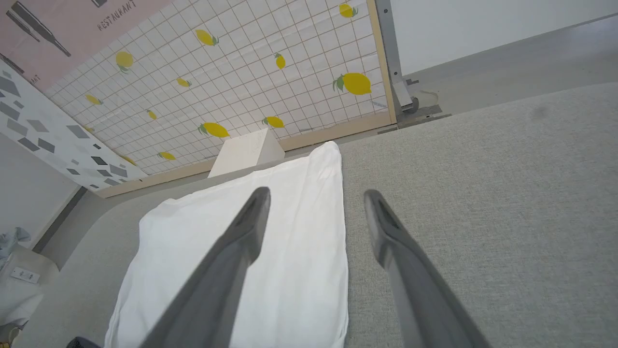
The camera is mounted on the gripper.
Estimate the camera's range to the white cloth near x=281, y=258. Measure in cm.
about 26.3 cm
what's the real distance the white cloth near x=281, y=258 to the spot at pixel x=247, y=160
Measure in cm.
about 63.7 cm
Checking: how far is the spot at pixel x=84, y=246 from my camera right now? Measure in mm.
about 494 mm
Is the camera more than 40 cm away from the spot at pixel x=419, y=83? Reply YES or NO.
YES
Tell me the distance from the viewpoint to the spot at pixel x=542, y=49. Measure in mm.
about 790 mm
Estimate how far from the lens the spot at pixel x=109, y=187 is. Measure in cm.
about 139.6 cm
